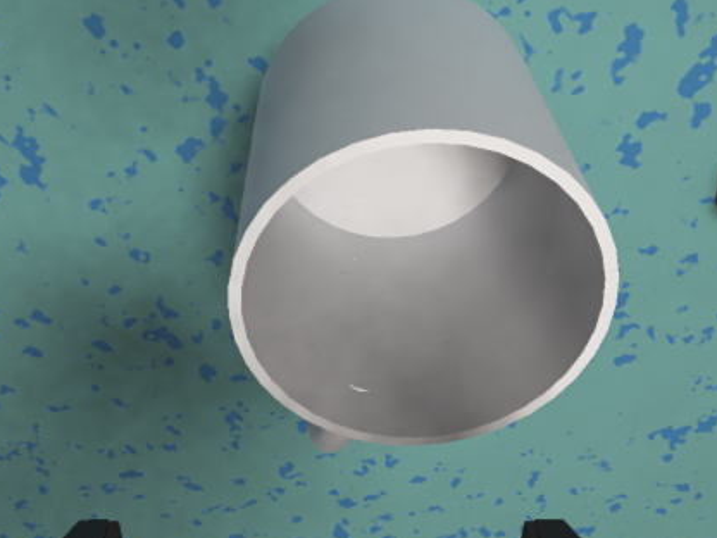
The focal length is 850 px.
Operator: Does the spot at <342, 238> lie beyond 100 millimetres of the camera? Write 1 for yes and 0 for no.
Robot: 1
Operator: Give me the range from the camera to the mug located at <412, 237>.
Robot: approx. 308 millimetres
Operator: Which is more close to camera, the spot at <574, 481> or the spot at <343, 2>?
Robot: the spot at <343, 2>
Operator: How much distance lies between the mug located at <412, 237> and the spot at <95, 31>, point to point?
Robot: approx. 126 millimetres
Operator: So how far away from us is the spot at <218, 150> in this picture?
Robot: approx. 292 millimetres
Operator: Would you say the spot at <95, 31> sits under 650 millimetres away from the camera? Write 1 for yes and 0 for no.
Robot: 1
Operator: What's farther from the viewpoint: the spot at <209, 488> or the spot at <399, 135>?
Robot: the spot at <209, 488>
Operator: How far is the spot at <343, 2> from the spot at <574, 481>?
Robot: approx. 244 millimetres
